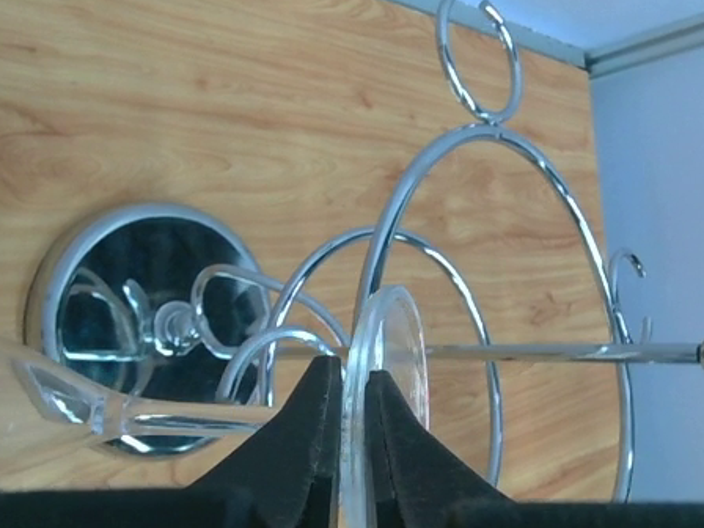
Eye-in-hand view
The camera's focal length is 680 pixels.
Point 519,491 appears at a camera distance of 63.6 cm.
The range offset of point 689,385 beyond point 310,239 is 33.5 cm.
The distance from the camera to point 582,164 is 79.1 cm.
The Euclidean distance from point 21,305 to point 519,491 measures 48.1 cm.
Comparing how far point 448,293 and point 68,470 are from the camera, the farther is point 448,293.
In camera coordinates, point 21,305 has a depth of 34.0 cm.
